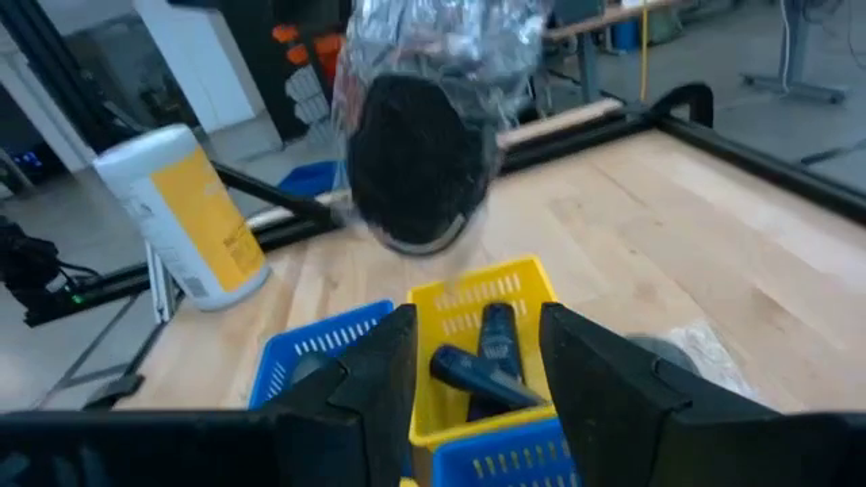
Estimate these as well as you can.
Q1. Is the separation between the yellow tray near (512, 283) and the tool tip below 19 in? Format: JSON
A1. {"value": true}

